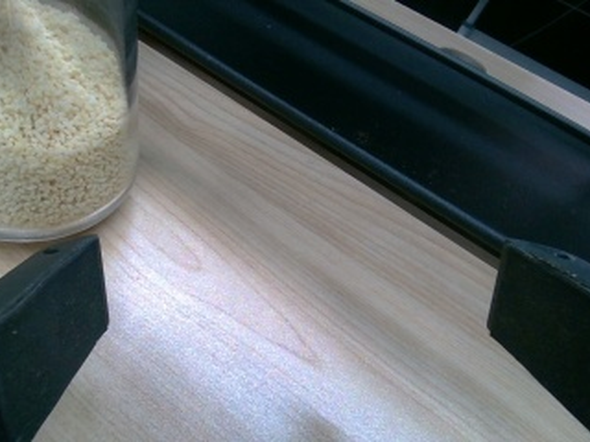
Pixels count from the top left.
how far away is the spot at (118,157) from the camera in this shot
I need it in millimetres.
122 millimetres
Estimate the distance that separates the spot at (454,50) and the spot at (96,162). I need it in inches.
15.5 inches
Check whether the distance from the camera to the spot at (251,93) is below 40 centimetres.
Yes
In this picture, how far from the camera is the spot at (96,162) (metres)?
0.115 metres
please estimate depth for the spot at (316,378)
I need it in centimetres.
12.8 centimetres
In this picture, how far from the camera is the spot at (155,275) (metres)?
0.131 metres
